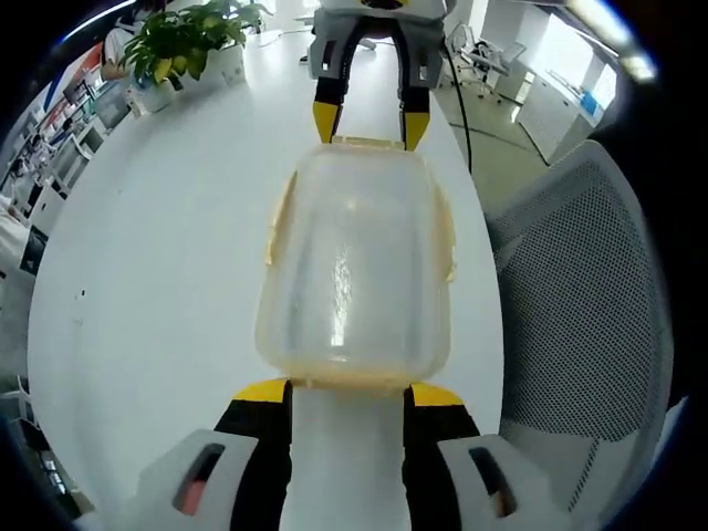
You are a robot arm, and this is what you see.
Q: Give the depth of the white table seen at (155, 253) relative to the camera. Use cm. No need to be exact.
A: approximately 22 cm
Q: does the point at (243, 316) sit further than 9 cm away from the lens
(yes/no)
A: yes
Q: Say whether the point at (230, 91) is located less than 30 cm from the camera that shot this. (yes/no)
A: no
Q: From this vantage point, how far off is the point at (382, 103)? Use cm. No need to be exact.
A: approximately 33 cm
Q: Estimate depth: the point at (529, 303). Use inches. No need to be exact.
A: approximately 8 in
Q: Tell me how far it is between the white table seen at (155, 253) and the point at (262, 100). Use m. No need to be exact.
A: approximately 0.34 m
